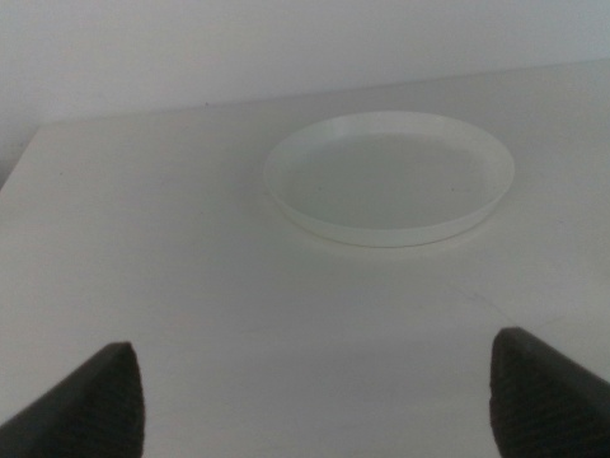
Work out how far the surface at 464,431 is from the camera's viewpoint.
26.1 cm

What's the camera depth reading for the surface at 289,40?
57.9 cm

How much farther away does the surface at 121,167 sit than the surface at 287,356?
20.5 cm

